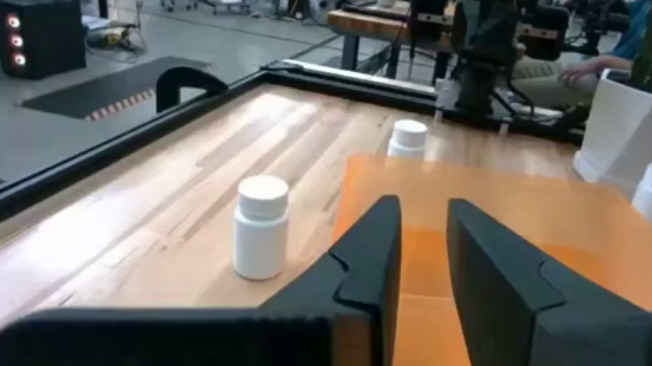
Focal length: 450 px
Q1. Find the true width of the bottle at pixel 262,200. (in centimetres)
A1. 3.6

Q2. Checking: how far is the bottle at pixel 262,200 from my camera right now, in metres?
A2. 0.312

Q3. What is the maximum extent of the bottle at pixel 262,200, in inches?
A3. 3.1

